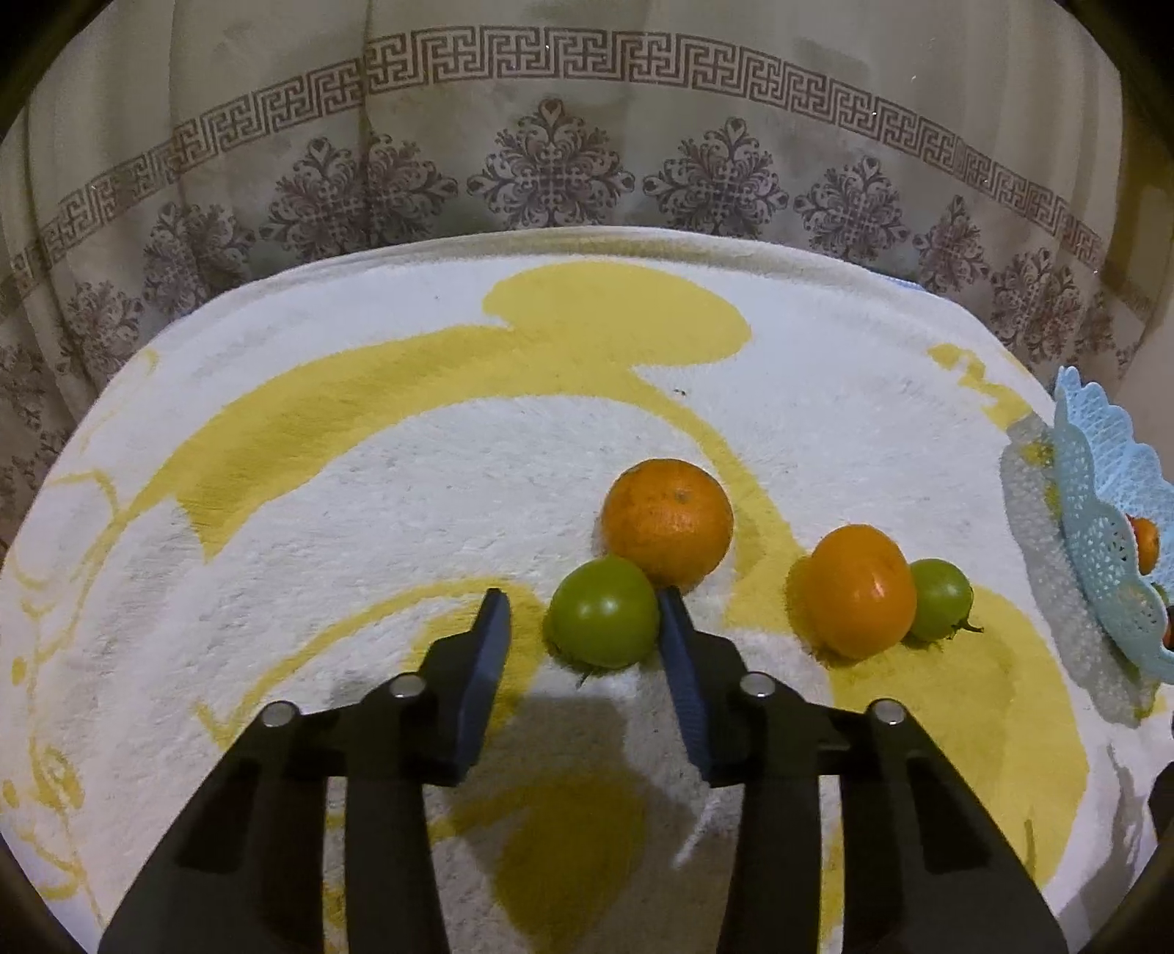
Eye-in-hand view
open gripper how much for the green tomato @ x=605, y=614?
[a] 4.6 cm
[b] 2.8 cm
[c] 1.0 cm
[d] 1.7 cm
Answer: [b]
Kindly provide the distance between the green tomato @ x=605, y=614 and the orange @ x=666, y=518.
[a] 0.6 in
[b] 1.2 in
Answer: [b]
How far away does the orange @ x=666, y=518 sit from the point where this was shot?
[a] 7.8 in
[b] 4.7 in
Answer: [b]
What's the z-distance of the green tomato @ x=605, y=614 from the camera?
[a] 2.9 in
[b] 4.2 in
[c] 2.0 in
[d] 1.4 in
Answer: [b]
